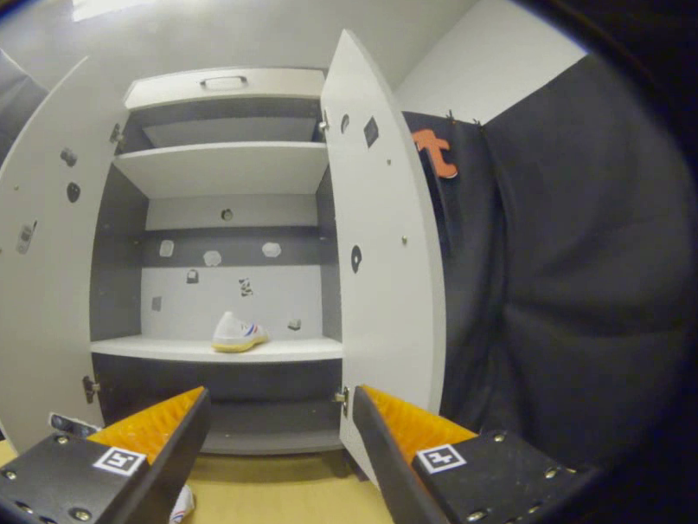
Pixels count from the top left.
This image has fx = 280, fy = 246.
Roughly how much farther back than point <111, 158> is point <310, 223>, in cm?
40.1
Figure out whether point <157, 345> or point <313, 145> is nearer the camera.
point <157, 345>
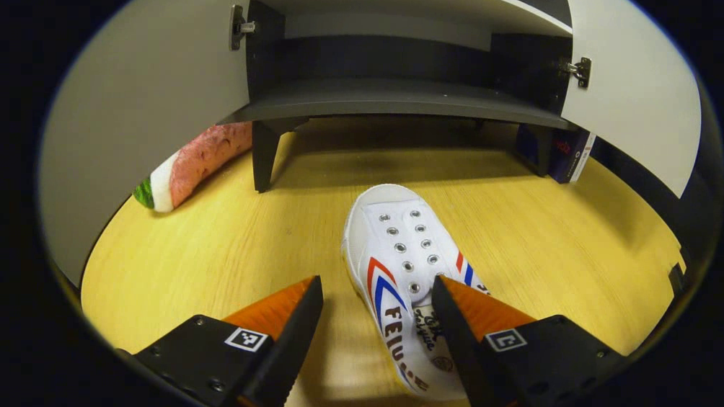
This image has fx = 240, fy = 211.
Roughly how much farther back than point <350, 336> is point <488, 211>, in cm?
10.5
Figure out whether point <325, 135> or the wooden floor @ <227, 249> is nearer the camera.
wooden floor @ <227, 249>
